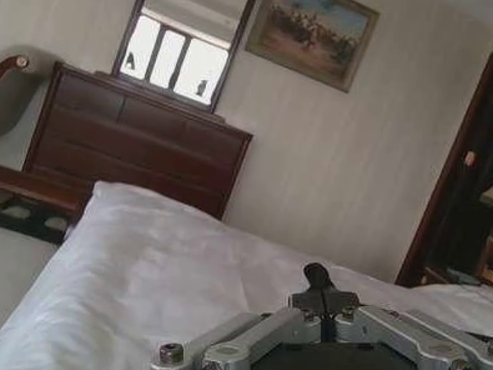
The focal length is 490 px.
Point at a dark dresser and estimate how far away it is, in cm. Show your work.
Pixel: (106, 128)
Edge pixels: (41, 115), (236, 177)
Span in pixels = √((236 - 41)² + (177 - 115)²) = 205 px
Actual span ≈ 114.7 cm
Depth = focal length × actual span / span in pixels = 490 × 114.7 / 205 = 274.2 cm
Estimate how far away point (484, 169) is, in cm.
373.7
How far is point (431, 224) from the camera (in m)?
3.811
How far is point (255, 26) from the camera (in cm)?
335.2
